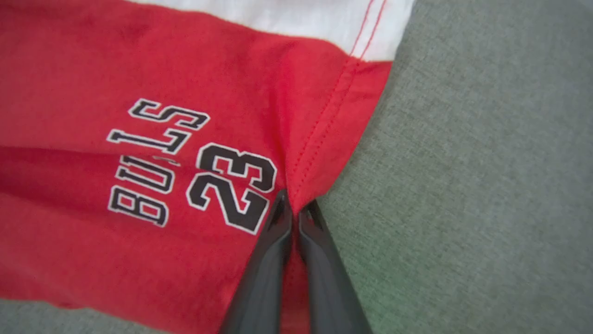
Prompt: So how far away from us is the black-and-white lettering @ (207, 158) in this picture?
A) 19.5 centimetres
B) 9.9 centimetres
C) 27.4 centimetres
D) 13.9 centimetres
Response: B

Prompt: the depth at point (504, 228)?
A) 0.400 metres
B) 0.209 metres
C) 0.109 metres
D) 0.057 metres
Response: C

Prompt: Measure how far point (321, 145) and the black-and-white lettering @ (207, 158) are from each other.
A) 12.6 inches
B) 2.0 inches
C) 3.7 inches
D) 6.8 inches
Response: B

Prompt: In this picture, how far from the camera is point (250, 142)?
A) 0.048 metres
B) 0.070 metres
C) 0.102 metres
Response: C

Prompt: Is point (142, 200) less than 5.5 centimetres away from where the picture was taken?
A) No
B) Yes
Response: A

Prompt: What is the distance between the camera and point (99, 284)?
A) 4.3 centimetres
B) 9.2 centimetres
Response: B

